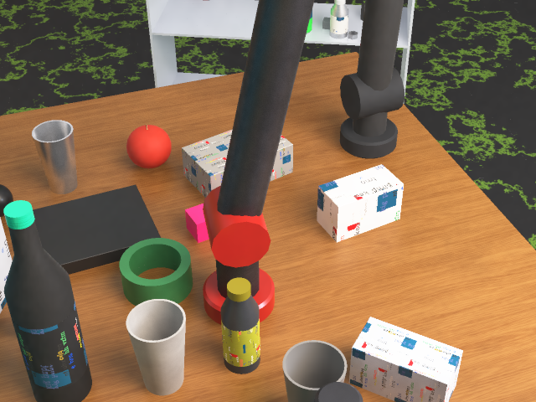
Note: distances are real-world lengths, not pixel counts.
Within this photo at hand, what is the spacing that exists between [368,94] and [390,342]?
0.510 meters

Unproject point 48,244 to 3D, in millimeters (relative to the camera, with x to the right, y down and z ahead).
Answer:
(-338, 67, 1273)

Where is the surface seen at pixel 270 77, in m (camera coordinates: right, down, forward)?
(0.002, -0.142, 0.946)

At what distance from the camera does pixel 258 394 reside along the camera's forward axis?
3.524 ft

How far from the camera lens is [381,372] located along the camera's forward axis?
3.419 ft

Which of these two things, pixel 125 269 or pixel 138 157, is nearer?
pixel 125 269

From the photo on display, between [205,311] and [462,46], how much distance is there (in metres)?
2.579

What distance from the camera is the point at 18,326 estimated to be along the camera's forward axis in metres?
0.970

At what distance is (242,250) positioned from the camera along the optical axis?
3.553 ft

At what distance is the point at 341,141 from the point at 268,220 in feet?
0.809

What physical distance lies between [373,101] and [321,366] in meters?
0.558

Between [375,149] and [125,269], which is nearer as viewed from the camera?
[125,269]

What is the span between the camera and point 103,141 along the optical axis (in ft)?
5.031

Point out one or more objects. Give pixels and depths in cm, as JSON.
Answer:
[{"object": "cup", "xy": [57, 154], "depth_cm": 135.0}, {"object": "box", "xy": [94, 228], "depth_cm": 130.2}]

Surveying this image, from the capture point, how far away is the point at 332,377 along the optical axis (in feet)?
3.335

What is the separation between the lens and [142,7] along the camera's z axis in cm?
378.4

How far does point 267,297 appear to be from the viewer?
116.2cm

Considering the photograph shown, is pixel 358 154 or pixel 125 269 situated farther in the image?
pixel 358 154
